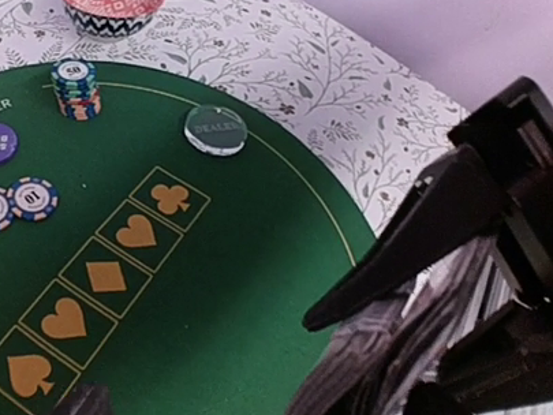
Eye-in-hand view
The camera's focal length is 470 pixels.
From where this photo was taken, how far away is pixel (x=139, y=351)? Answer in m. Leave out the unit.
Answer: 0.293
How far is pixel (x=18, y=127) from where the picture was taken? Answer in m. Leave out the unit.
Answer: 0.359
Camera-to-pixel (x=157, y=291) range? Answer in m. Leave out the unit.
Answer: 0.324
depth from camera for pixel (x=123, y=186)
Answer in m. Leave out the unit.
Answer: 0.366
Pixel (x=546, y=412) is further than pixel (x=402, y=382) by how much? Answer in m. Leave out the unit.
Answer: 0.275
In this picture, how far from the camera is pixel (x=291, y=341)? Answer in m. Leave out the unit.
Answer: 0.337
